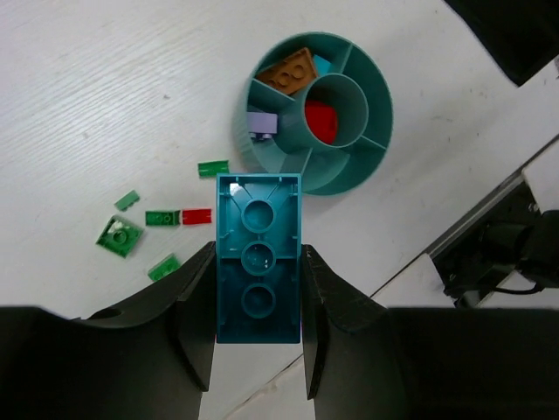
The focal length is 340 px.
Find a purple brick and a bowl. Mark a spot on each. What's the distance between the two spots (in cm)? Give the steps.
Purple brick: at (263, 122), depth ≈ 33.3 cm
Bowl: at (382, 97), depth ≈ 33.8 cm
Gap in the image plane ≈ 12.0 cm
Depth gap = 33.8 − 33.3 = 0.5 cm
Straight-line distance = √(gap in the image plane² + depth gap²) = √(12.0² + 0.5²) = 12.0 cm
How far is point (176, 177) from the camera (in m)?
0.37
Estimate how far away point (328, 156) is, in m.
0.40
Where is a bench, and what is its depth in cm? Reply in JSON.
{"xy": [106, 79], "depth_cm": 34.5}
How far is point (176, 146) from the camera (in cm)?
37.0
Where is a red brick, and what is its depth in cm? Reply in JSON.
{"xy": [322, 121], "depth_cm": 32.6}
